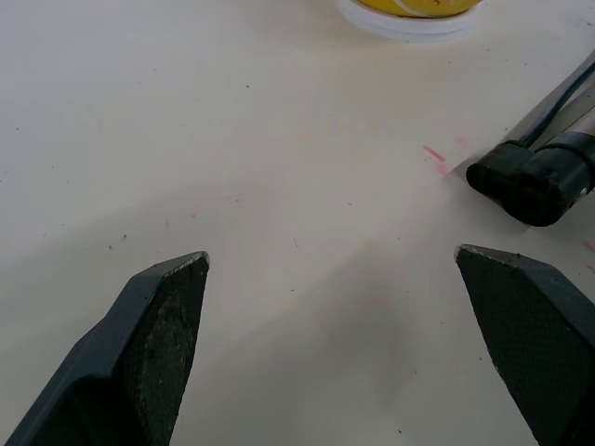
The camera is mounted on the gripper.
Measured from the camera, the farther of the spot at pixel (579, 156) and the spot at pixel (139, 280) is the spot at pixel (579, 156).
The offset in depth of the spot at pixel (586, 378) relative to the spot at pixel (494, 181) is -0.112 meters.
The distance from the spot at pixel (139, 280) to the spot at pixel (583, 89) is 0.302 meters.
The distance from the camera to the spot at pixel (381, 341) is 0.126 meters.
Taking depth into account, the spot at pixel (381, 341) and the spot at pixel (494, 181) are 0.099 meters apart.
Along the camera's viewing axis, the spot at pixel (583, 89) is 0.244 meters out.
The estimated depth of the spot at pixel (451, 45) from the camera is 0.274 meters.
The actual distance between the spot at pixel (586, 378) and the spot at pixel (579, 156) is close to 0.137 meters.
